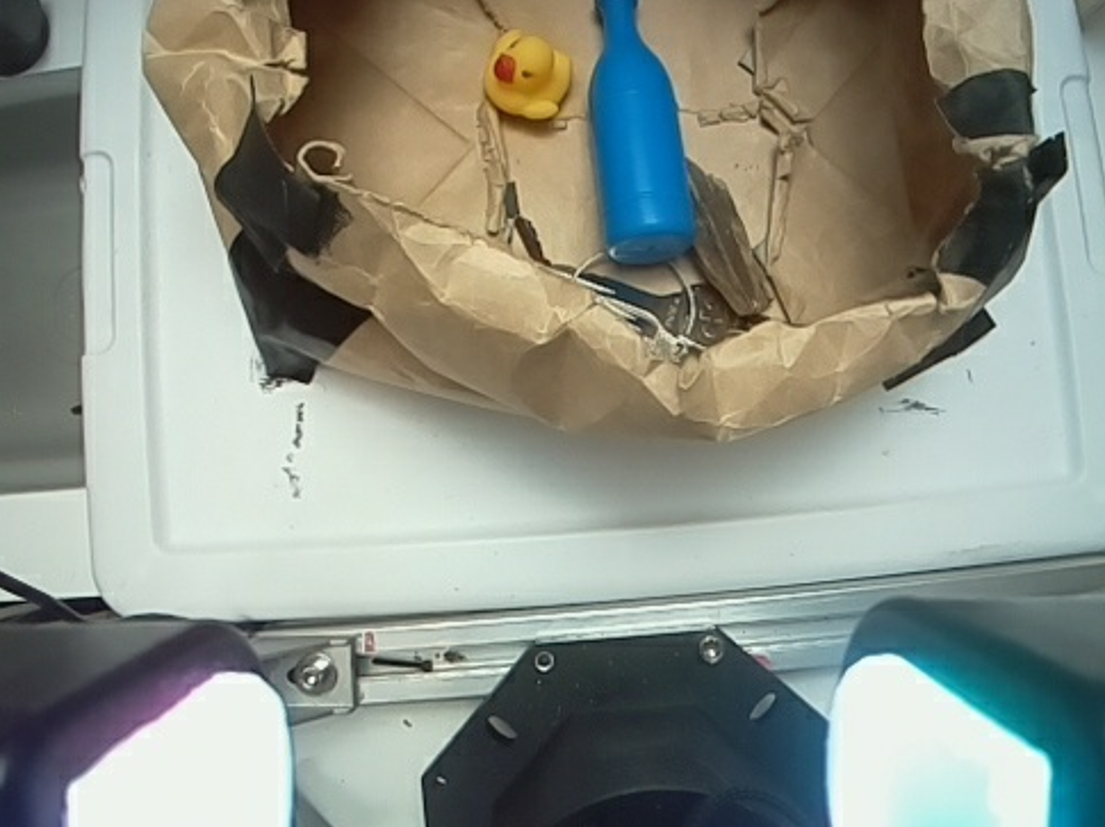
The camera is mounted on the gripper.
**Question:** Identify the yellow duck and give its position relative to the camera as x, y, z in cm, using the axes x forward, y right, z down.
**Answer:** (30.4, -0.2, -13.4)

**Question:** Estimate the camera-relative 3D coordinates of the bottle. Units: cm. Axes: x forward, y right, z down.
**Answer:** (29.1, 4.1, -10.7)

